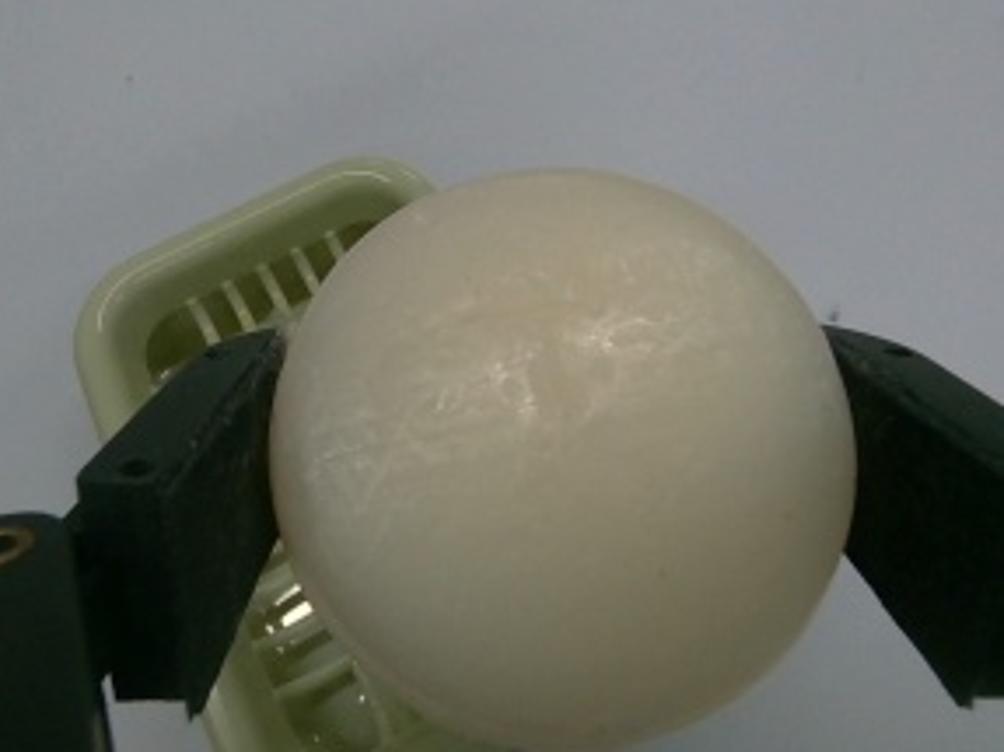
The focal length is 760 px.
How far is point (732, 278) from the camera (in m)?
0.080
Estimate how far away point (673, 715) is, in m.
0.073
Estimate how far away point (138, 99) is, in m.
0.222
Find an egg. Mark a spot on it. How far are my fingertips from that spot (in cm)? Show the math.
Where the fingertips would meet: at (537, 376), depth ≈ 11.2 cm
Egg: at (564, 449), depth ≈ 7.2 cm
Forward = object depth - fingertip depth = 7.2 - 11.2 = -4.0 cm
Right of the fingertips ≈ -0.1 cm
Down from the fingertips ≈ 0.5 cm
Distance = √(forward² + right² + down²) = √((-4.0)² + (-0.1)² + 0.5²) = 4.0 cm
